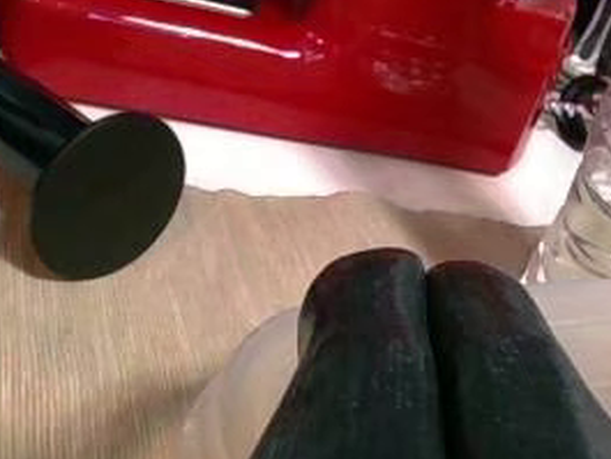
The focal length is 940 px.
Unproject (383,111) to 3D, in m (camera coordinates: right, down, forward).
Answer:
(0.031, -0.045, 0.363)

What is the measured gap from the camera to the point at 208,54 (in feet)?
1.093

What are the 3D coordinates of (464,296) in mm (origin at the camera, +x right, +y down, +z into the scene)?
(15, 6, 90)

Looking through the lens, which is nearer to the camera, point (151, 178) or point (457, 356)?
point (457, 356)

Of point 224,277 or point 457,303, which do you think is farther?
point 224,277

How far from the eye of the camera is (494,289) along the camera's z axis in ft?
0.301

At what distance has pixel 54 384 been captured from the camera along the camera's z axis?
216 mm

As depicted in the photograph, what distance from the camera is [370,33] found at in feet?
1.131

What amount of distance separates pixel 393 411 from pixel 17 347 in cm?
17.2

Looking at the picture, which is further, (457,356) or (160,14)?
(160,14)

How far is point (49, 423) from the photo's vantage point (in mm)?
206

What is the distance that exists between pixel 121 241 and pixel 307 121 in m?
0.122

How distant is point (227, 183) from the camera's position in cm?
32.0

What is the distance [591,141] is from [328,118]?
4.54 inches

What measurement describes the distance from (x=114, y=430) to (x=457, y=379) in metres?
0.147

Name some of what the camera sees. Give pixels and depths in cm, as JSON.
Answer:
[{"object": "beige cloth", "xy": [61, 411], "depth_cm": 20.9}]

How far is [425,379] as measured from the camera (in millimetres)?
74

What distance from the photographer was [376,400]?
6.9 centimetres
